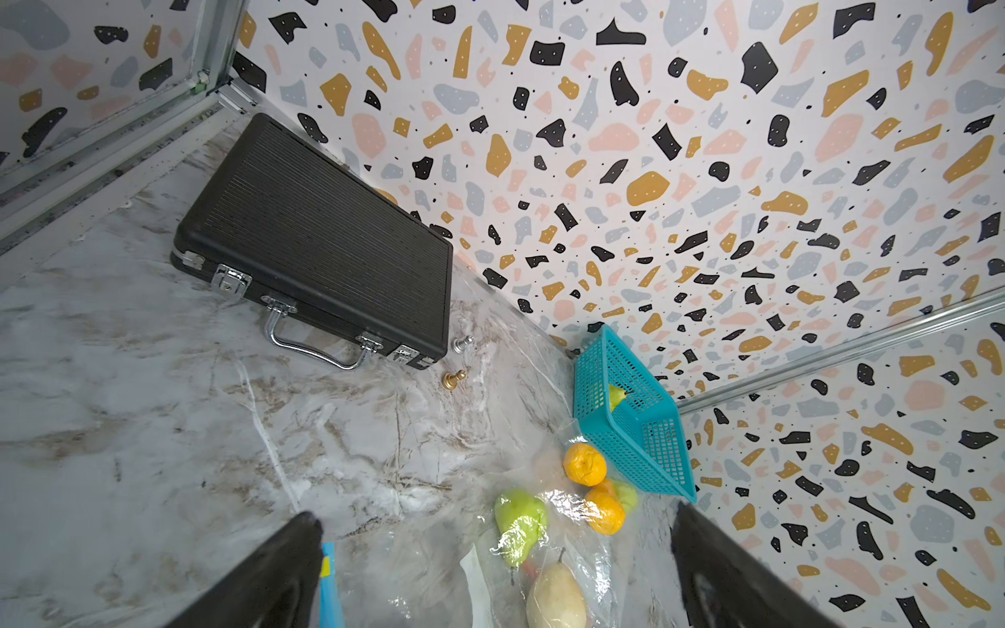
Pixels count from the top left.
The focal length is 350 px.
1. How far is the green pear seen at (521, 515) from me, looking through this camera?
around 46.2 centimeters
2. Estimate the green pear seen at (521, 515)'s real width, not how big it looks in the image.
around 6.7 centimeters
